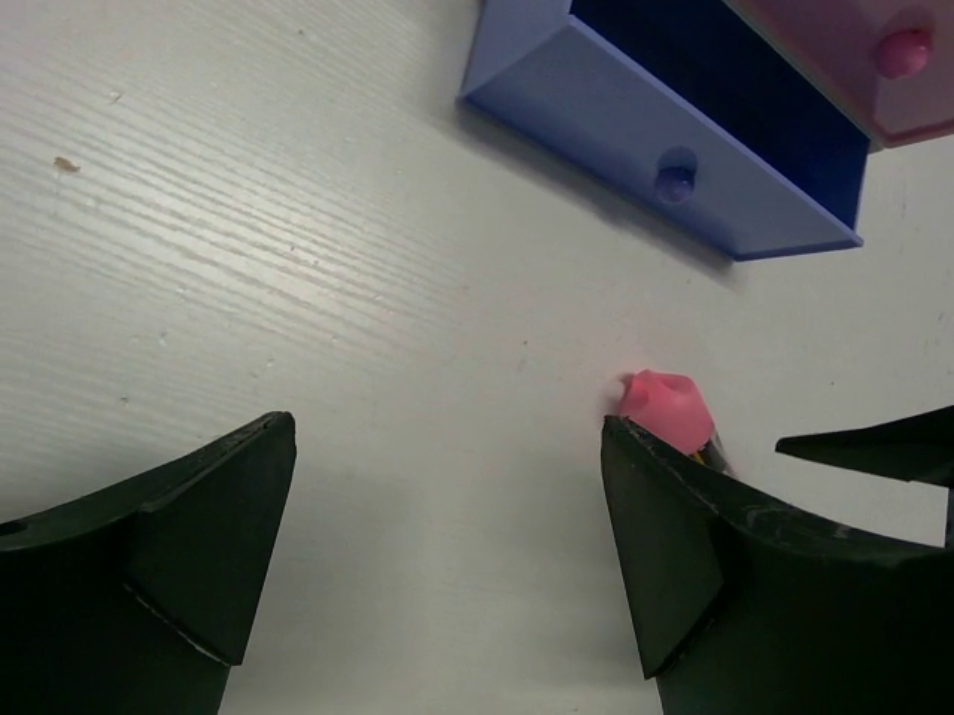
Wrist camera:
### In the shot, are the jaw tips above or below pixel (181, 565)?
above

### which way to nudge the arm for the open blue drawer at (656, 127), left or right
right

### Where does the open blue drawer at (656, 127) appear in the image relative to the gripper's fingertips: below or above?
above

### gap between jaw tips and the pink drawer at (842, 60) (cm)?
26.7

